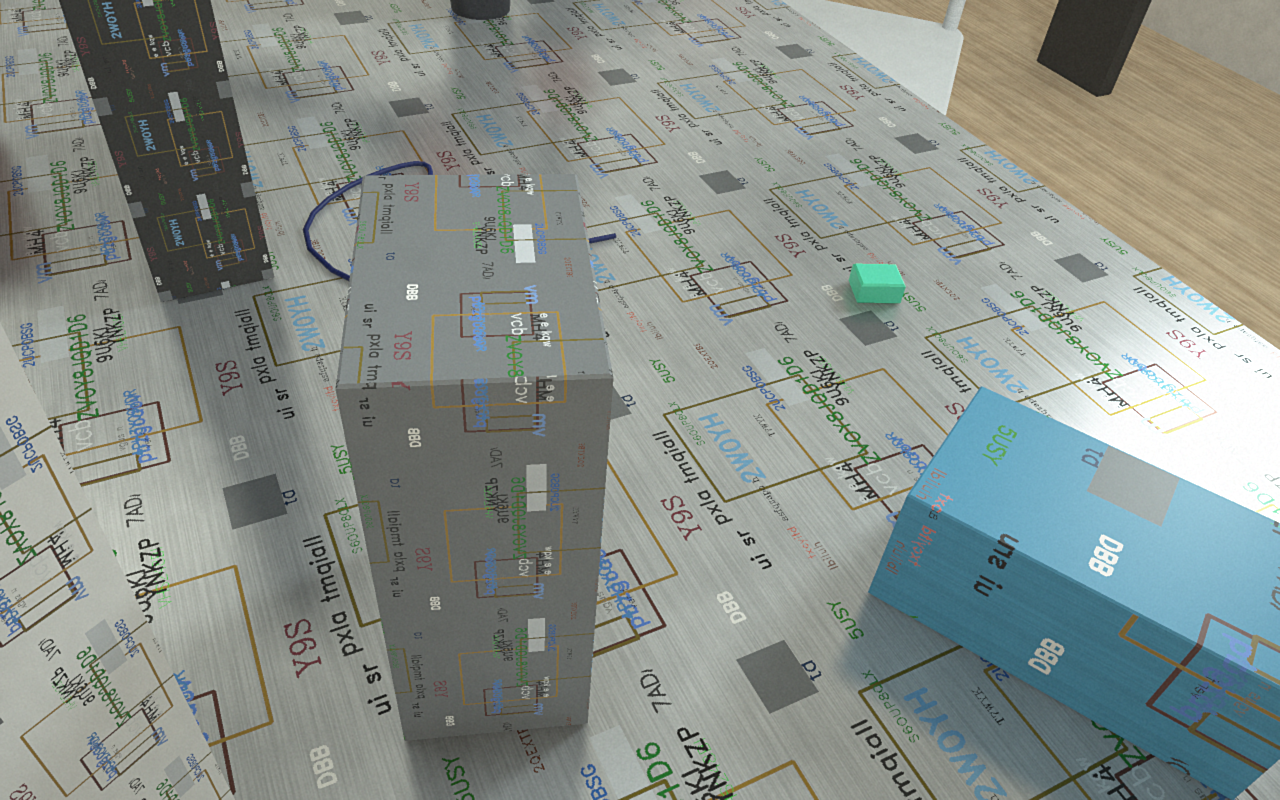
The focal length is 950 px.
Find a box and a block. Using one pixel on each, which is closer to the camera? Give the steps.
Box: pixel (479, 444), depth ≈ 22.8 cm
Block: pixel (876, 283), depth ≈ 51.2 cm
Depths: 22.8 < 51.2
Closer to the camera: box
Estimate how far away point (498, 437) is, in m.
0.227
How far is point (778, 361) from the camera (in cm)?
47.9
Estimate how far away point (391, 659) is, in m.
0.286
